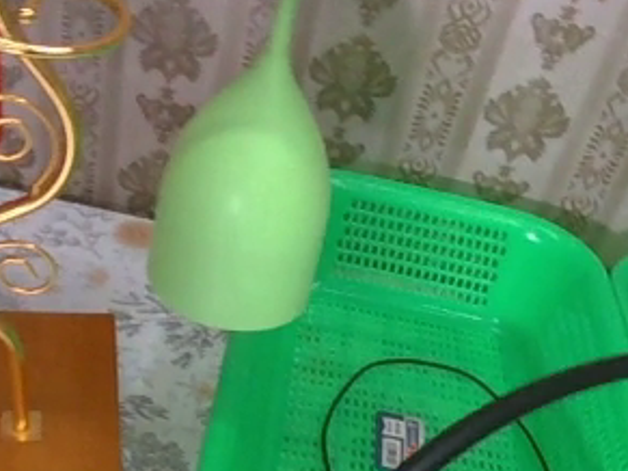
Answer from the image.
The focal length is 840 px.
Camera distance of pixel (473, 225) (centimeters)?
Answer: 67.6
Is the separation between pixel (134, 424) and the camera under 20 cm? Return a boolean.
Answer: False
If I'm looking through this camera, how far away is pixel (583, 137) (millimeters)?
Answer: 681
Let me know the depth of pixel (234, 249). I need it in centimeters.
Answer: 36.6
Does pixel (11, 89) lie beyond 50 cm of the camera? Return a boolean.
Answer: True
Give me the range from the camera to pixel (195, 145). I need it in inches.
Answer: 14.3
